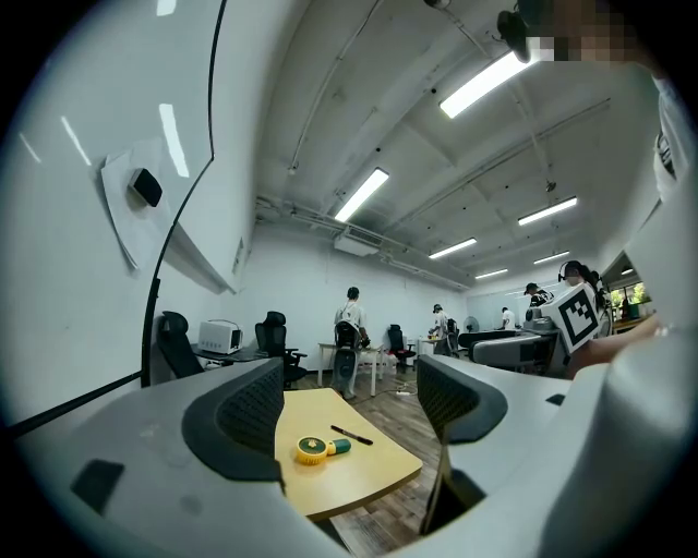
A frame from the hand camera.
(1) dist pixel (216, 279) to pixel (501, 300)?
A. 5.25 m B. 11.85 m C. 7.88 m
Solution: C
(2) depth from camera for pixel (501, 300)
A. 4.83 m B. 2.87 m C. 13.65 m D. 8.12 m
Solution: A
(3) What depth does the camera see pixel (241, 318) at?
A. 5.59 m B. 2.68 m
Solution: B
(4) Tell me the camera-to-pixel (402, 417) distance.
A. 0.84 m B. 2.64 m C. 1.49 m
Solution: C
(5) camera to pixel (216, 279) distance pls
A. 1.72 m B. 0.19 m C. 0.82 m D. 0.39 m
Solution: A
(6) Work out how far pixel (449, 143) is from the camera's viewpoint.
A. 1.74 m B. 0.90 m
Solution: A
